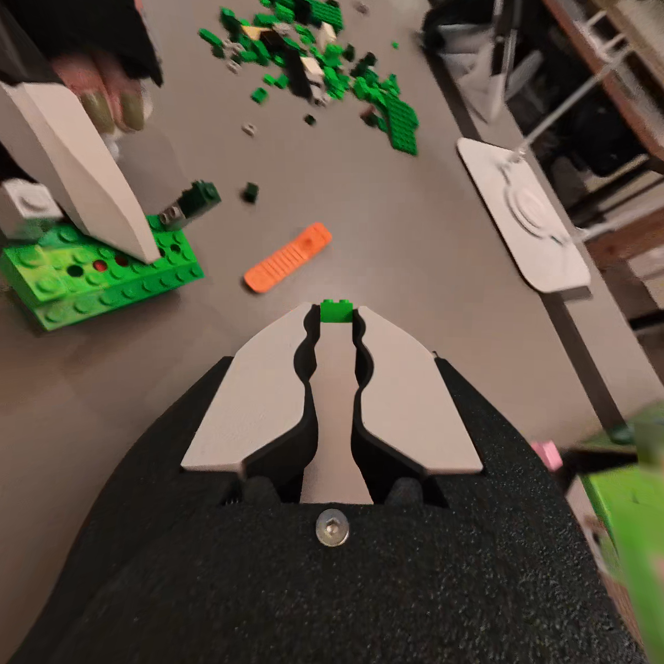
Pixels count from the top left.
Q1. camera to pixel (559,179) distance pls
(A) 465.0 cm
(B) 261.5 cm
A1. (B) 261.5 cm

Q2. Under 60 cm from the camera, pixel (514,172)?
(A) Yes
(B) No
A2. (A) Yes

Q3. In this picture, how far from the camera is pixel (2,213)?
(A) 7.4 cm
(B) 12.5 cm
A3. (A) 7.4 cm

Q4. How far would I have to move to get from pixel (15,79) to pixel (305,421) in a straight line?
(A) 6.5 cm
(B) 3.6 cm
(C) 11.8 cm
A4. (C) 11.8 cm

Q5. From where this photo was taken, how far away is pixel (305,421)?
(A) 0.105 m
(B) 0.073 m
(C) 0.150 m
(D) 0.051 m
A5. (B) 0.073 m

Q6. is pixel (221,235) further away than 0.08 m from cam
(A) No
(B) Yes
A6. (B) Yes

